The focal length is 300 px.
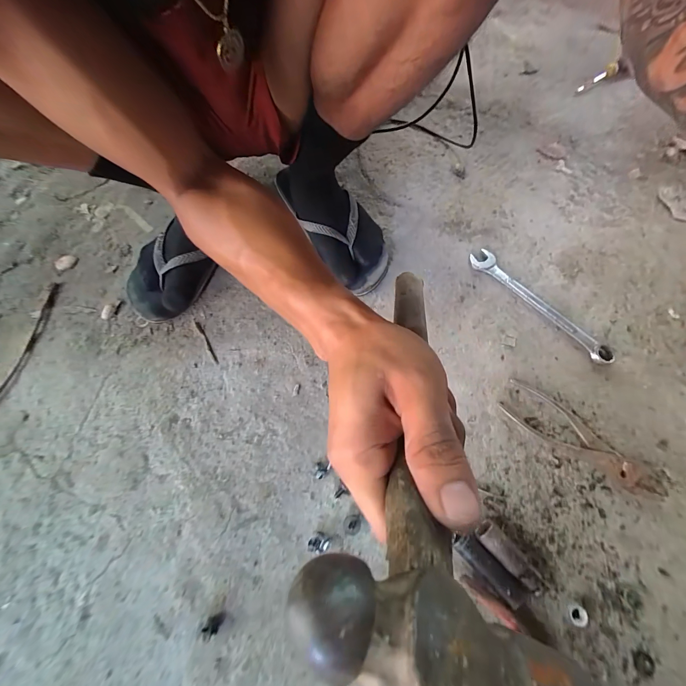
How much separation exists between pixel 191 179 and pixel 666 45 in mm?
335

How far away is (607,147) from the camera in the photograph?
56.4 centimetres

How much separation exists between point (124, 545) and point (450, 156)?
745mm

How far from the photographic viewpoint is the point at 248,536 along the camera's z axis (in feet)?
1.116

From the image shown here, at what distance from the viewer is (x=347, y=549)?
338 mm

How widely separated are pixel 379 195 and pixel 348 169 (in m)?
0.081

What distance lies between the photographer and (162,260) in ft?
1.369

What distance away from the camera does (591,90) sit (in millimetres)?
623

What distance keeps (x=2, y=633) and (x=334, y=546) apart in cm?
34.5

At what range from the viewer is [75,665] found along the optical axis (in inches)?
11.87

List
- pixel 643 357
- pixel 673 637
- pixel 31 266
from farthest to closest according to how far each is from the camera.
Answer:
pixel 31 266
pixel 643 357
pixel 673 637

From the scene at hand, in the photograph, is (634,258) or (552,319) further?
(634,258)

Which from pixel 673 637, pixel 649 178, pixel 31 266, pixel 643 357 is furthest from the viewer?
pixel 649 178

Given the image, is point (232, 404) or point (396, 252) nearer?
point (232, 404)

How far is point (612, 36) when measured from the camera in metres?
0.688

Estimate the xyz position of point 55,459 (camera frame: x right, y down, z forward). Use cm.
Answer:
(-34.6, 14.0, 36.5)

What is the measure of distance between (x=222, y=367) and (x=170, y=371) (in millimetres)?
69

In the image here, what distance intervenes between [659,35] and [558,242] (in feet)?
1.055

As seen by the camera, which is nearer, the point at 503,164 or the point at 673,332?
the point at 673,332

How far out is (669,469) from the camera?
1.187 ft

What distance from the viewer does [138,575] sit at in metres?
0.328

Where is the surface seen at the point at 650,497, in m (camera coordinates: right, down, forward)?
(0.348, 0.175, 0.344)

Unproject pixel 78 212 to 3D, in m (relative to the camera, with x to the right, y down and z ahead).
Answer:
(-0.429, -0.212, 0.493)
